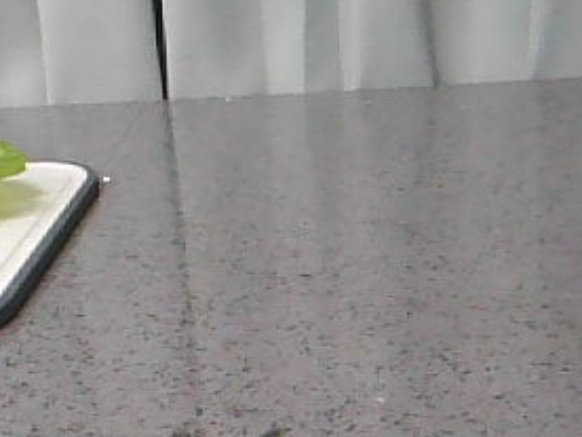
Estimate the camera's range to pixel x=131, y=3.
76cm
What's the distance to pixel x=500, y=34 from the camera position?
76cm
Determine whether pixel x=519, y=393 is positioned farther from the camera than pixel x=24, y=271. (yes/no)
no
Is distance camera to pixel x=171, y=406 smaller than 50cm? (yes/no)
yes
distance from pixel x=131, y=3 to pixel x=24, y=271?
36cm
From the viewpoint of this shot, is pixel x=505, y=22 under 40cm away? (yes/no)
no
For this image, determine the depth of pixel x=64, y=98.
79cm
